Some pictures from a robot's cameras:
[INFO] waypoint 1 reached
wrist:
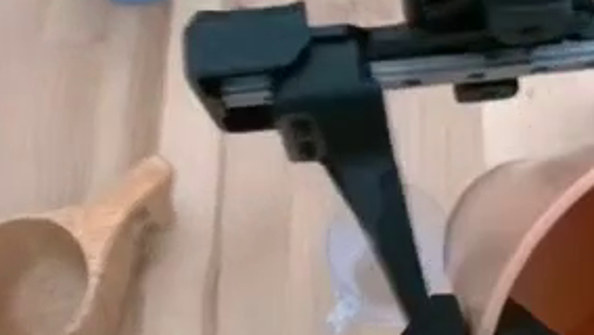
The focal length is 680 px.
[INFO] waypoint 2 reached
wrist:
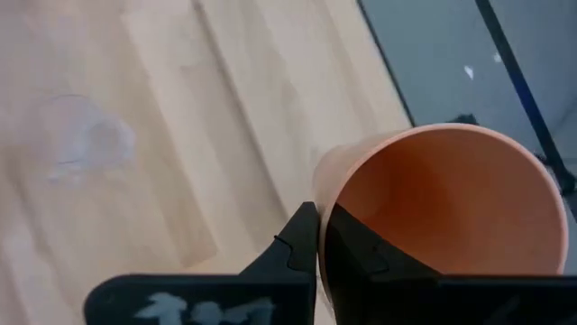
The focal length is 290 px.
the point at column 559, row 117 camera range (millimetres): 1440
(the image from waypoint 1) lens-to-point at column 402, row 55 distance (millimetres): 194
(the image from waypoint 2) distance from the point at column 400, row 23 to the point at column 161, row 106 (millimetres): 1358
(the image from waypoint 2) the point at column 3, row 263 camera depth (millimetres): 349
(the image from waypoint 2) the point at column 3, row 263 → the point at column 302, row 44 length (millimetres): 454
